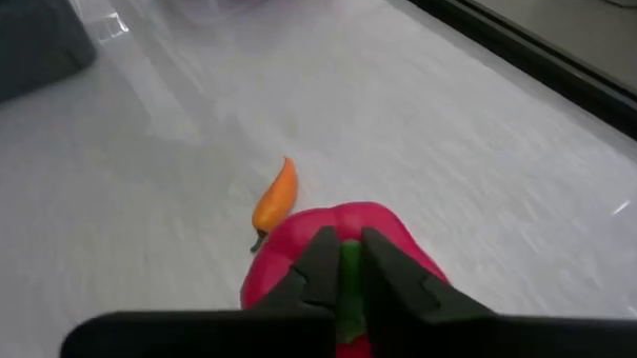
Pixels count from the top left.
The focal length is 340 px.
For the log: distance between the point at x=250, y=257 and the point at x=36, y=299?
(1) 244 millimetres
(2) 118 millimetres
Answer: (2) 118 millimetres
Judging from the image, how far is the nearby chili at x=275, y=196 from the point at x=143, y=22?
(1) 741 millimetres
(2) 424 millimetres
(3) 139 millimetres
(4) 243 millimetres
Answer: (4) 243 millimetres
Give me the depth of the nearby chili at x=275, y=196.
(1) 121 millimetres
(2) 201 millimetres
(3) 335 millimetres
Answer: (2) 201 millimetres
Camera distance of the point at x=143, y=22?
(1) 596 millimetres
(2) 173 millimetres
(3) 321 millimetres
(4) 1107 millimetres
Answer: (3) 321 millimetres
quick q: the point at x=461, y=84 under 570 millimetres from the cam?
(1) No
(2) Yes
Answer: (2) Yes
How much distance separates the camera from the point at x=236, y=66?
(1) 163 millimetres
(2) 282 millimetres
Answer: (2) 282 millimetres
